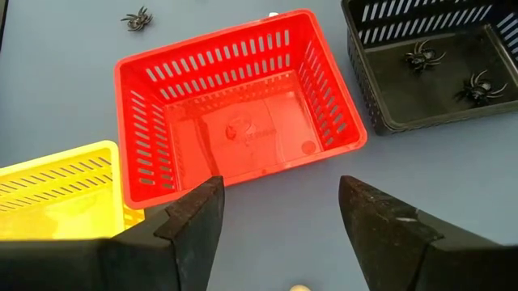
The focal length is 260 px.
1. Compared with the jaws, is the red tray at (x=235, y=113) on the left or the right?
Left
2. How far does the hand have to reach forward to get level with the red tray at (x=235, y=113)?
0.129 m
